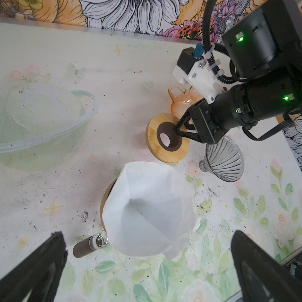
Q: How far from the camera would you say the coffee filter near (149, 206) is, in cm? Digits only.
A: 25.3
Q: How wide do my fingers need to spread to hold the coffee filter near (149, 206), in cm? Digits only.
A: 10.7
